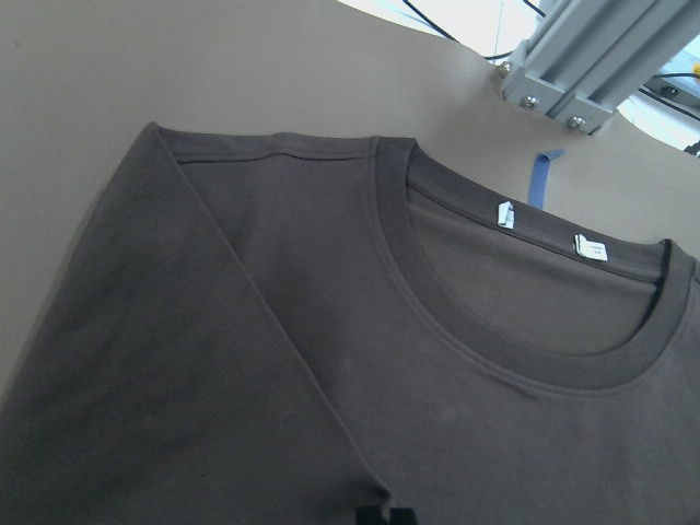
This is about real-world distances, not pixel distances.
point x=381, y=193 → point x=524, y=48 length: 0.13 metres.
point x=491, y=124 depth beyond point x=642, y=504: 0.07 metres.
point x=491, y=124 ↔ point x=398, y=389 distance: 0.17 metres.
Euclidean point x=558, y=143–point x=354, y=462: 0.23 metres.
closest between point x=558, y=143 and point x=354, y=462: Point x=354, y=462.
